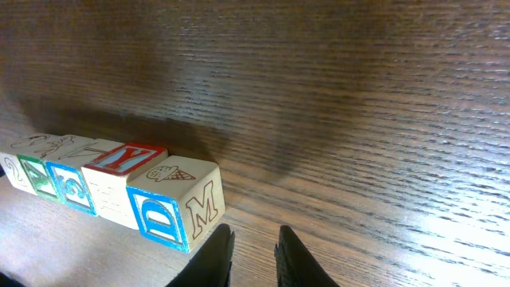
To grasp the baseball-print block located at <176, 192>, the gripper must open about 0.040m.
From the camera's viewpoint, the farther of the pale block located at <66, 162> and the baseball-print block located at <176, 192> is the pale block.
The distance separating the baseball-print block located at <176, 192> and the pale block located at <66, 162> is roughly 0.071m.
